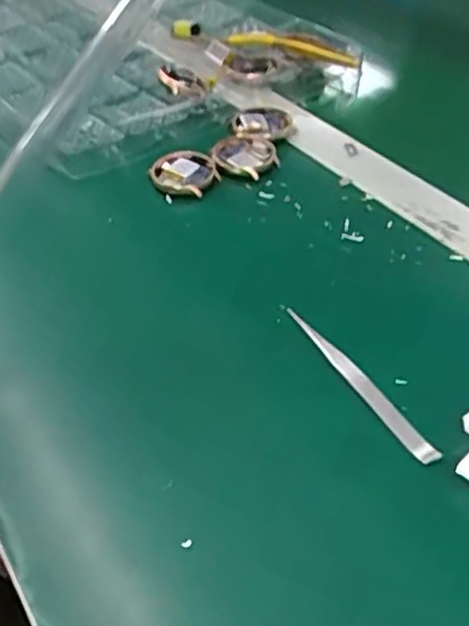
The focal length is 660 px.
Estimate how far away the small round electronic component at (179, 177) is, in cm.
47.3
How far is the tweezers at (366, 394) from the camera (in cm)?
33.4
